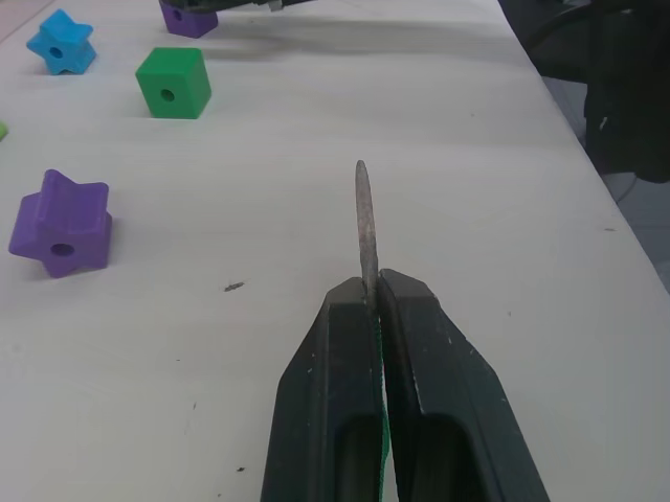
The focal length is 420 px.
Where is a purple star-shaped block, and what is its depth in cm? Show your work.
Pixel: (62, 222)
Edges: (52, 276), (77, 183)
Apparent size = sqrt((77 - 52)^2 + (276 - 183)^2) = 96 px
True size ≈ 3.7 cm
Depth = focal length * true size / apparent size = 420 * 3.7 / 96 = 16.2 cm
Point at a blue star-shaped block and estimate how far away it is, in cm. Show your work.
Pixel: (62, 43)
Edges: (48, 69), (80, 23)
Apparent size = sqrt((80 - 48)^2 + (69 - 23)^2) = 56 px
True size ≈ 3.8 cm
Depth = focal length * true size / apparent size = 420 * 3.8 / 56 = 28.5 cm
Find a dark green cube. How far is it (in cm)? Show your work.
Pixel: (173, 83)
Edges: (173, 47), (173, 118)
Apparent size = 118 - 47 = 71 px
True size ≈ 3.9 cm
Depth = focal length * true size / apparent size = 420 * 3.9 / 71 = 23.1 cm
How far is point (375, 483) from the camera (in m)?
0.06
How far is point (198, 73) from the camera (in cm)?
23.1
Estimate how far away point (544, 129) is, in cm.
22.5
